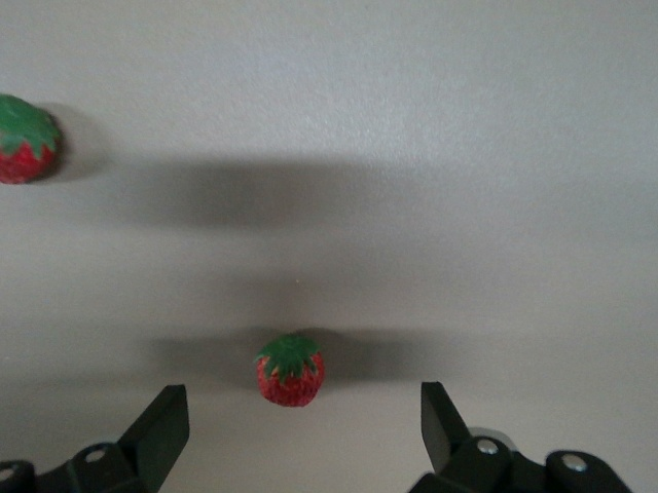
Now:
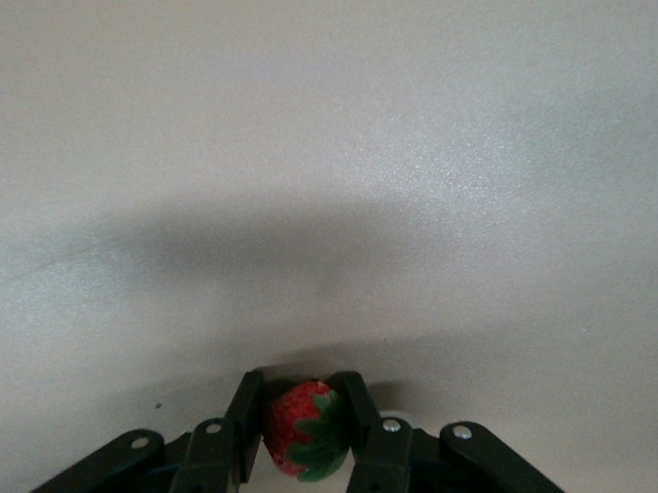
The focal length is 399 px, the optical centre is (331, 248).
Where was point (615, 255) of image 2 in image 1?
out of view
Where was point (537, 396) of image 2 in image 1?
out of view
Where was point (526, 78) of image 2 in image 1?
out of view
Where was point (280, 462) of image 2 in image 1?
moved
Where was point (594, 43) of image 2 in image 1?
out of view
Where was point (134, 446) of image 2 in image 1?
on the gripper
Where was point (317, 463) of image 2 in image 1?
moved
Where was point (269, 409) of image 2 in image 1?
moved
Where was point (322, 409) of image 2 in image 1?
moved
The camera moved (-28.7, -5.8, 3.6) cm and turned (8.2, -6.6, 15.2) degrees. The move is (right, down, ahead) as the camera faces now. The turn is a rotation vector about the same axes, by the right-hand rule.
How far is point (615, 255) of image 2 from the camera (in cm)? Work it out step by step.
Same point in image 1: out of view, so can't triangulate
Depth by eye ≈ 14.7 cm
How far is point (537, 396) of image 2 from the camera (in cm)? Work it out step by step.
Same point in image 1: out of view, so can't triangulate
Depth by eye ≈ 15.3 cm
